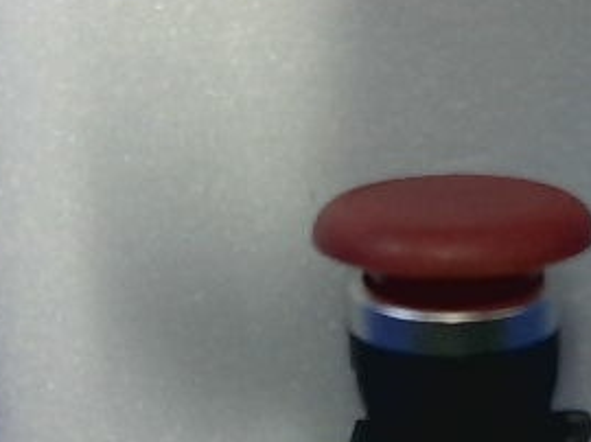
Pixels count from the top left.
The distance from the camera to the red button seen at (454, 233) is 14.3 centimetres.
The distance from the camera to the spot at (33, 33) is 17.5 centimetres.
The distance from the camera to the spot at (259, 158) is 17.6 centimetres.
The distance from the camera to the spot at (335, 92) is 17.3 centimetres.
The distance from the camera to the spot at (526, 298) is 14.3 centimetres.
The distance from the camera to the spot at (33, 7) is 17.4 centimetres.
